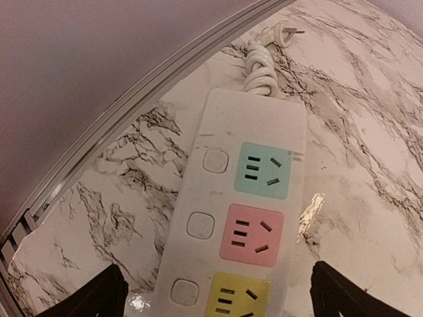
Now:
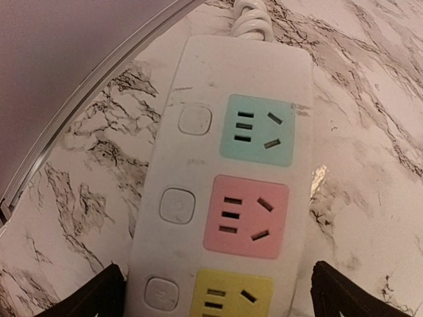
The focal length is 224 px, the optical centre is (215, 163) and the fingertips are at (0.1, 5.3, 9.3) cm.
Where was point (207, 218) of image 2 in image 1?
[223, 235]
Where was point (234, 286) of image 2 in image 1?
[241, 286]
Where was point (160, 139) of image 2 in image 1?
[188, 174]
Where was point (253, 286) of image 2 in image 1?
[255, 286]
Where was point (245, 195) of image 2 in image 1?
[251, 219]
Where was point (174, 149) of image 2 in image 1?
[199, 182]
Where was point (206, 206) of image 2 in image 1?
[222, 226]
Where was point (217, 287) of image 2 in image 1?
[228, 287]
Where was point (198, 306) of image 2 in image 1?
[213, 302]
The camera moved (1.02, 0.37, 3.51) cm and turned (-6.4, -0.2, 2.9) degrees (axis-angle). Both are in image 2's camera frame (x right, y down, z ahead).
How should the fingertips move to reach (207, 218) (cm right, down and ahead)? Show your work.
Match in image 1: (223, 235)
Lens distortion: small
Corrected for the turn = (223, 235) rotated by (6.4, 0.2, -2.9) degrees = (226, 208)
Disparity in x = 226 - 207 = 19 px
Pixels from centre = 226 - 215 = 11 px
Depth = (focal length * move right - pixels from centre * move ahead) / disparity = (224 * 1.02 - 11 * 3.51) / 19 = (228.48 - 38.61) / 19 = 189.87 / 19 = 10.0 cm
Right of the camera = (x - centre x) * depth / focal length = (207 - 215) * 10.0 / 224 = -0.4 cm
Down from the camera = (y - centre y) * depth / focal length = (218 - 163) * 10.0 / 224 = 2.5 cm
Offset = (right, down, depth) - fingertips = (-0.4, 2.5, 10.0) - (0.1, 5.3, 9.3) = (-0.5, -2.8, 0.7) cm
Would closing now pinch that exact spot? no
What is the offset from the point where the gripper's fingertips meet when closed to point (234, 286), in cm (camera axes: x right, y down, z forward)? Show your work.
Match in image 1: (241, 286)
Lens distortion: too large to triangulate
Depth ~ 8.6 cm
Right of the camera ~ 0.8 cm
Down from the camera ~ 5.3 cm
Offset = (right, down, depth) - fingertips = (0.8, 5.3, 8.6) - (0.1, 5.3, 9.3) = (0.7, 0.0, -0.7) cm
Would closing now pinch that exact spot? yes
